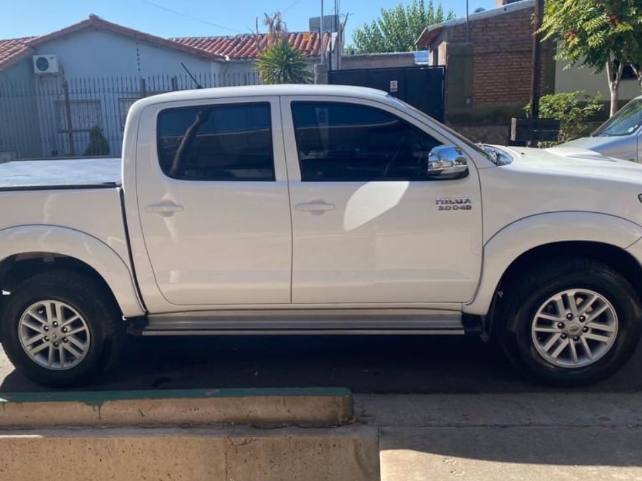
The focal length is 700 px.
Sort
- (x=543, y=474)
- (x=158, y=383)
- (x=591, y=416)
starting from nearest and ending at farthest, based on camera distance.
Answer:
1. (x=543, y=474)
2. (x=591, y=416)
3. (x=158, y=383)

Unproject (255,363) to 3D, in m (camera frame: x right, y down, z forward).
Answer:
(-0.51, 0.95, 5.40)

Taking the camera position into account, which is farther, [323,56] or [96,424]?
[323,56]

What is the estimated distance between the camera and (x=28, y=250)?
465cm

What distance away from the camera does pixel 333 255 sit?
463 cm

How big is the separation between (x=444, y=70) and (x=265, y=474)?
1702 cm

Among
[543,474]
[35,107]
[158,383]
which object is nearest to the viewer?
[543,474]

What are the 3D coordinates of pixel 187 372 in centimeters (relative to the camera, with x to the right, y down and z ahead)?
(-101, 100, 525)

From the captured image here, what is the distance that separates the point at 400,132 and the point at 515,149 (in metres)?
1.35

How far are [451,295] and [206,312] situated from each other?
65.6 inches

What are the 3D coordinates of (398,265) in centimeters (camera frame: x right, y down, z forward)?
(50, 17, 462)

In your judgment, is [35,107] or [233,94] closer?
[233,94]

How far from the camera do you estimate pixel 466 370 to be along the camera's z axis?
509cm

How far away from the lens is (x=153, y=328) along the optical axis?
4.79m

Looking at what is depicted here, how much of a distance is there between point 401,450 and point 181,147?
95.8 inches

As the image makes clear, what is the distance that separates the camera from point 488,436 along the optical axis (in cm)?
390

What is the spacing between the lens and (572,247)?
4.65m

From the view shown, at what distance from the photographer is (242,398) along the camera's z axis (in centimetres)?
419

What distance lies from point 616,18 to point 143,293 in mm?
12837

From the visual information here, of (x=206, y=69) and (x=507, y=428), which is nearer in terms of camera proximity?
(x=507, y=428)

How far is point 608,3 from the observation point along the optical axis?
14384 mm

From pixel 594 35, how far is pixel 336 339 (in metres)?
11.2

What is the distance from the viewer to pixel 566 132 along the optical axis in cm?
1724
